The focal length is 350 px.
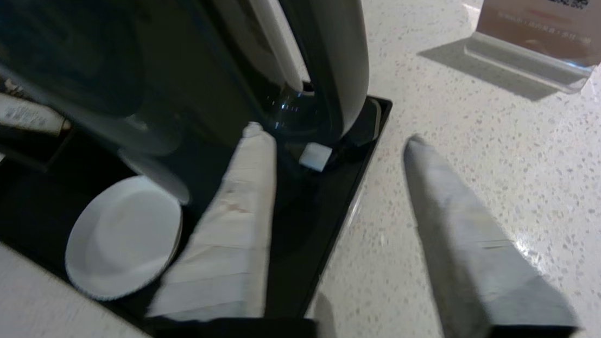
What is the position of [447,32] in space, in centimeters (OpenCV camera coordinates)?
(14.0, -12.9, 33.0)

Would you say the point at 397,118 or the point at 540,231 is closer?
the point at 540,231

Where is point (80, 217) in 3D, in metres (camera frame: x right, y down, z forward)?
(-0.185, 0.041, 0.302)

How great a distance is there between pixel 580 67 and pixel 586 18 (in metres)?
0.042

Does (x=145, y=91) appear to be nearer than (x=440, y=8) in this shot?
Yes

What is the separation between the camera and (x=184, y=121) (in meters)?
0.177

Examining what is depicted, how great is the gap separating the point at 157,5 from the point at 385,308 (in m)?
0.217

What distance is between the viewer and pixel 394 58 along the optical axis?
0.331m

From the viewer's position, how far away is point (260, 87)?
7.21 inches

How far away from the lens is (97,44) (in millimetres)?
136

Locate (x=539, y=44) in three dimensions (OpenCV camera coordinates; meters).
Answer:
(0.197, -0.102, 0.284)

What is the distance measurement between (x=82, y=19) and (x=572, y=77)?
337mm

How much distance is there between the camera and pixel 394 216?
26.4 centimetres

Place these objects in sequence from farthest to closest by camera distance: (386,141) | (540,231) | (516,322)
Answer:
(386,141) > (540,231) > (516,322)

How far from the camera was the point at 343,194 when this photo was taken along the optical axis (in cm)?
27.3

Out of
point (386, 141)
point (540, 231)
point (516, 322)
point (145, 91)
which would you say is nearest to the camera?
point (516, 322)

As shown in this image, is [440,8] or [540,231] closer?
[540,231]

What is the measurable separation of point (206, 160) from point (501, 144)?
0.723ft

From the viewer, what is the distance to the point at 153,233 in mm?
281

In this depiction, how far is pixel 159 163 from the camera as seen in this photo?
203 millimetres

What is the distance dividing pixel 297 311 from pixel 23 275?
235mm

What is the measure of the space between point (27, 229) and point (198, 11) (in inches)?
11.49

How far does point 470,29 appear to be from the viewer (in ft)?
1.069
